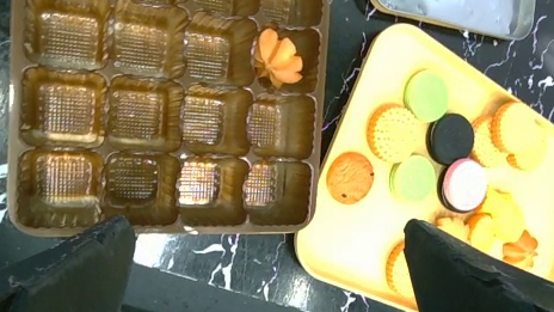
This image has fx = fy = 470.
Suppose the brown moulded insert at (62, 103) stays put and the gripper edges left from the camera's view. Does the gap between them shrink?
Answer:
Yes
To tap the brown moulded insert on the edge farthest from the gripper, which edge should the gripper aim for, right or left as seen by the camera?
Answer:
Left
